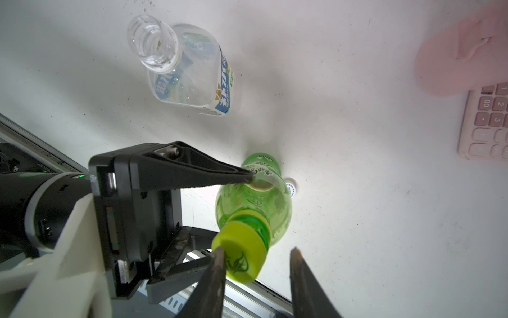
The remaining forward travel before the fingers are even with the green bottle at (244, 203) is 4.4 cm.
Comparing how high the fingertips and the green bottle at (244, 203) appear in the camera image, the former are lower.
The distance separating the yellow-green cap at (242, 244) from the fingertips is 1.1 cm.
